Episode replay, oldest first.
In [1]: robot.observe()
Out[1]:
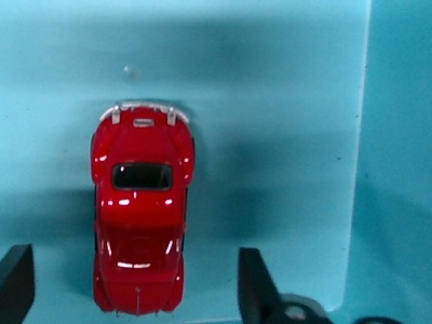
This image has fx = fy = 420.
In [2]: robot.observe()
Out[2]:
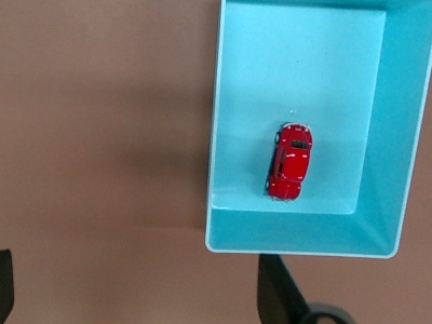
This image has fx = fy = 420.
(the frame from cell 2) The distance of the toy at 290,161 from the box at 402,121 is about 14.3 cm.
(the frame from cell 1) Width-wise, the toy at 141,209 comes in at 3.8 cm.
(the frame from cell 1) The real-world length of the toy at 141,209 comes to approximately 9.7 cm.
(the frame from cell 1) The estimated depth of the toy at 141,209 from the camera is 16.9 cm.
